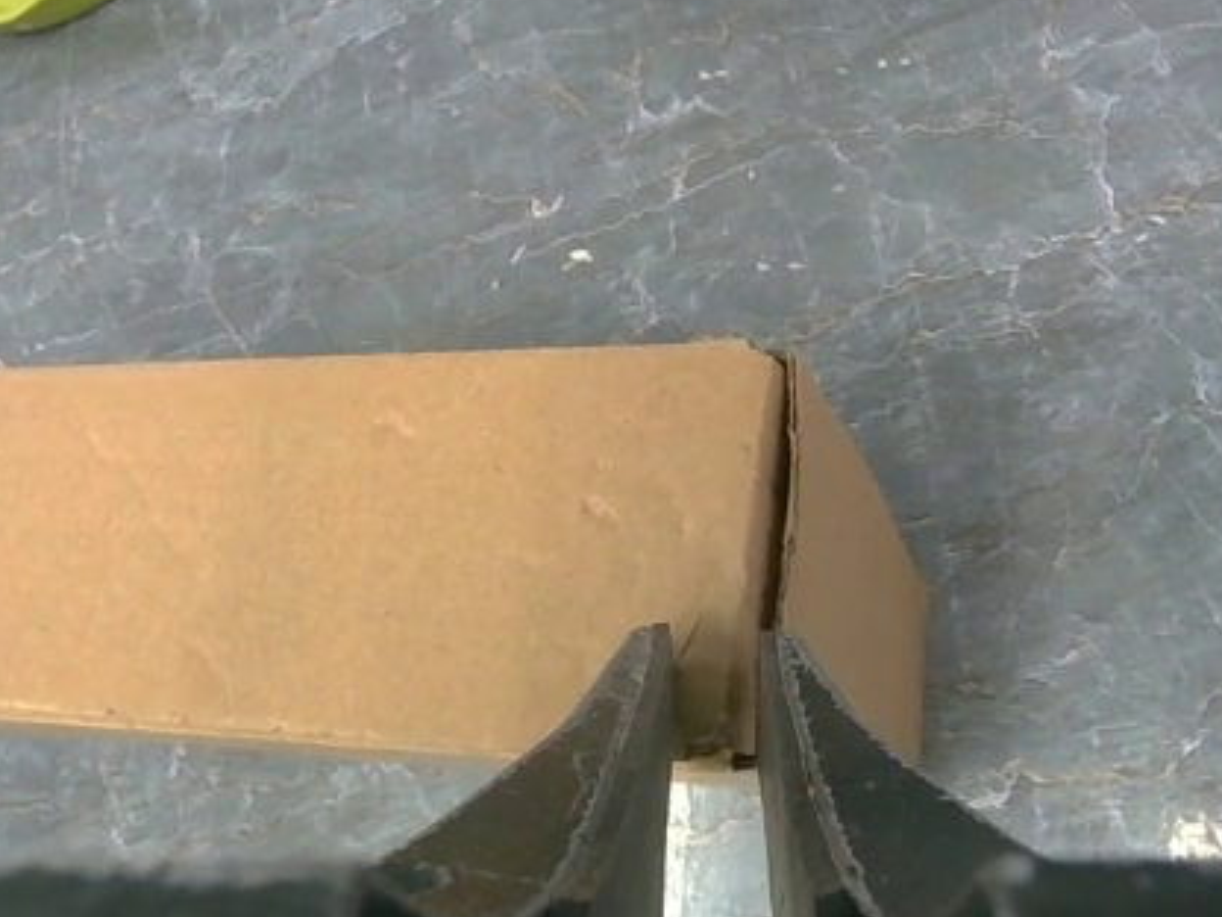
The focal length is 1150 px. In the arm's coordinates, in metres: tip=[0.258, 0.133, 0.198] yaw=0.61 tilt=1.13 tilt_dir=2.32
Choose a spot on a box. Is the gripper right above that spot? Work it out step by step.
Box: pixel (362, 554)
Going straight down, the gripper lands at: (724, 659)
Offset right in the image ≈ -0.056 m
Offset up in the image ≈ 0.018 m
Image right, in the arm's axes = (cos(yaw), sin(yaw)) = (cos(0.61), sin(0.61)) = (0.820, 0.573)
Image up, in the arm's axes = (-sin(yaw), cos(yaw)) = (-0.573, 0.820)
Move = offset right × image right + offset up × image up = -0.056 × (0.820, 0.573) + 0.018 × (-0.573, 0.820) = (-0.056, -0.017) m
Target = tip + move = (0.258, 0.133) + (-0.056, -0.017) = (0.202, 0.116) m
Distance to move = √((-0.056)² + (-0.017)²) = 0.059 m
Lined up (within 0.02 m)? 0.059 ≥ 0.02, so no
